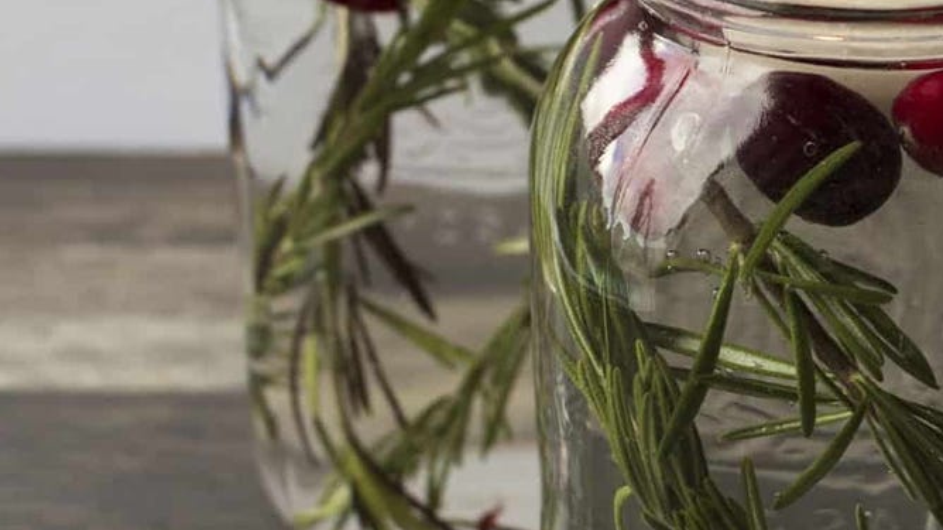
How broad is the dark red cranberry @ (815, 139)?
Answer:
1.8 cm
